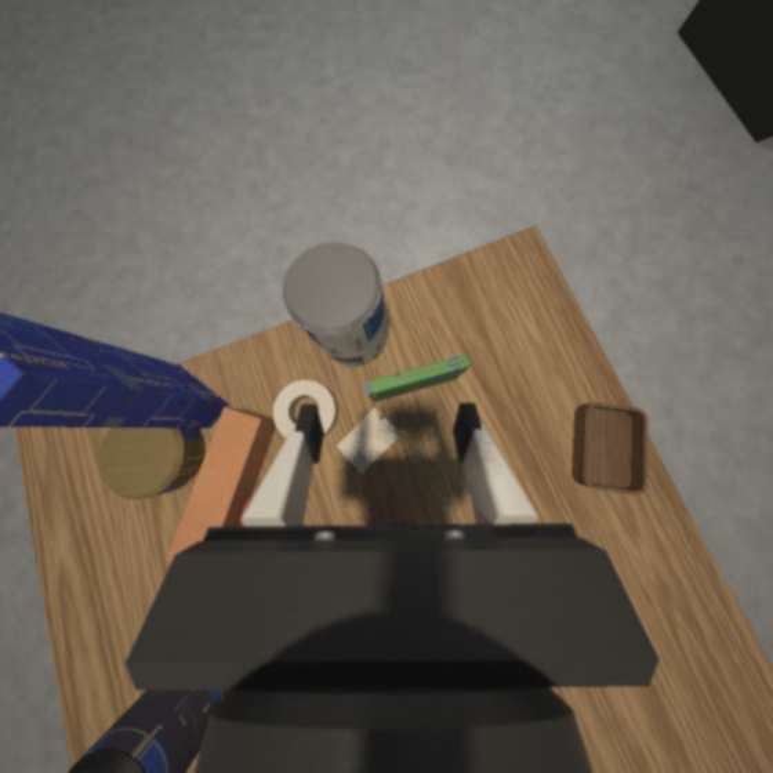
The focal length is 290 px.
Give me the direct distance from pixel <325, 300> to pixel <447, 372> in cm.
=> 11.3 centimetres
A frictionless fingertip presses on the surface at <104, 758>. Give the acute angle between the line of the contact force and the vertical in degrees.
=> 45°
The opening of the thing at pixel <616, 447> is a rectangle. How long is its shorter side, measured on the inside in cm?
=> 5.0 centimetres
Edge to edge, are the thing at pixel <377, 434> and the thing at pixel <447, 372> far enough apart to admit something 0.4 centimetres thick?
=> Yes
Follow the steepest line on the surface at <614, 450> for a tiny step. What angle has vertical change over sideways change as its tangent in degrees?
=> 0°
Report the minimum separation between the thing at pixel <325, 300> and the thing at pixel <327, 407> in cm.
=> 2.9 centimetres
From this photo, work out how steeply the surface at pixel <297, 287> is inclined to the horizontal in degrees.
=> 0°
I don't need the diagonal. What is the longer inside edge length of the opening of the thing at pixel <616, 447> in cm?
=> 7.4 centimetres
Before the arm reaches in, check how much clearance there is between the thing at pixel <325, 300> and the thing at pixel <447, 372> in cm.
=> 3.1 centimetres
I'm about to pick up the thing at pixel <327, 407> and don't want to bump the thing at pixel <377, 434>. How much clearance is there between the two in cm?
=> 1.5 centimetres
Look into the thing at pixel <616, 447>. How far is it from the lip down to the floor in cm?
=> 1.5 centimetres
